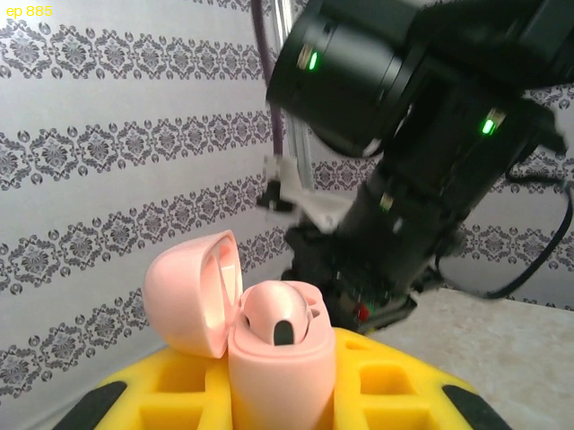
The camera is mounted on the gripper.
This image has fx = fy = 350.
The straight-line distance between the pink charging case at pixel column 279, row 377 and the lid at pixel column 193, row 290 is 21 mm.
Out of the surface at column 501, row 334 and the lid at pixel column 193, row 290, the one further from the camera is the surface at column 501, row 334.
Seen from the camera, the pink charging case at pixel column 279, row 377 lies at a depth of 58 mm.
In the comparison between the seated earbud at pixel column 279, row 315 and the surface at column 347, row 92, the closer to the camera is the seated earbud at pixel column 279, row 315.
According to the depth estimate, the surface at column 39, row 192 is 471 mm from the camera.
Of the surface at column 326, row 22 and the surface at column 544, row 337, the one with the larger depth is the surface at column 544, row 337.
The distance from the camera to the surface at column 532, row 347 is 475 mm.
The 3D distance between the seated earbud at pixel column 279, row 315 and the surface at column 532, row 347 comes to 557 mm.
